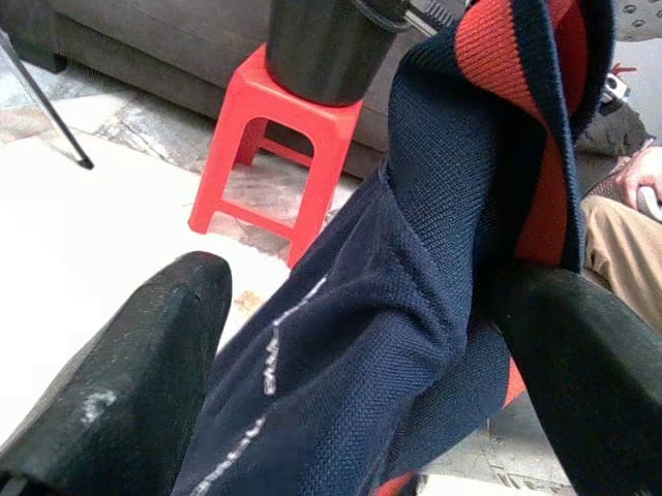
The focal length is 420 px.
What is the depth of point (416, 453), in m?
0.105
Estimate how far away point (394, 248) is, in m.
0.081
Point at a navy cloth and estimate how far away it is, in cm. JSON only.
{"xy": [368, 366], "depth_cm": 7.5}
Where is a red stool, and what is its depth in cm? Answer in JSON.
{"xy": [256, 100], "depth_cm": 84.7}
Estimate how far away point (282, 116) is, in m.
0.864
